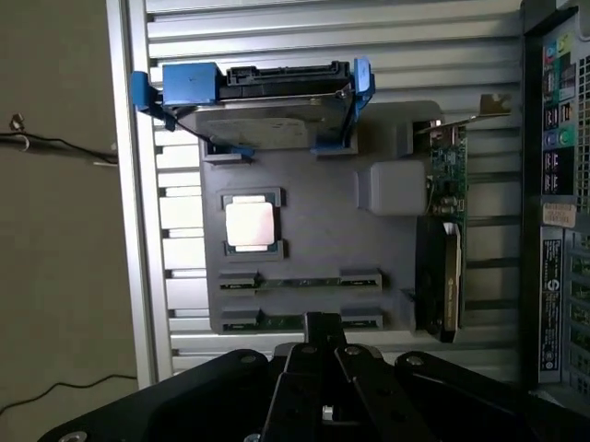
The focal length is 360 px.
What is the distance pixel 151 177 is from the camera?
345 millimetres

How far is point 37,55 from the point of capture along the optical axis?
1.202 metres

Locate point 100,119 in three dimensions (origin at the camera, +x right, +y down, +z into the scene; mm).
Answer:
(-646, -353, 1196)

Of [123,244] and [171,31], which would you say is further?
[123,244]

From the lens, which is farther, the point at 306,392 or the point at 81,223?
the point at 81,223

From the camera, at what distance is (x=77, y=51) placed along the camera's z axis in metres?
1.186

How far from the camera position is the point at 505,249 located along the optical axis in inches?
13.11

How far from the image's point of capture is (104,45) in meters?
1.175

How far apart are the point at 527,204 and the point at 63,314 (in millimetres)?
1451

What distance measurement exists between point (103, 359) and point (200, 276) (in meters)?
1.184

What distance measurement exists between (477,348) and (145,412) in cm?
34.5

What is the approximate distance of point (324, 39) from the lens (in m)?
0.327

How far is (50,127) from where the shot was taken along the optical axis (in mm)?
1219

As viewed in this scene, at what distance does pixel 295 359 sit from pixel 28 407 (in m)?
1.705

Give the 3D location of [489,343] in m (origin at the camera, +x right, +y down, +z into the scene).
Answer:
(0.185, 0.112, 0.342)

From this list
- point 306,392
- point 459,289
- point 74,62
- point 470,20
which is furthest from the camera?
point 74,62

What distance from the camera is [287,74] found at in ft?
0.580
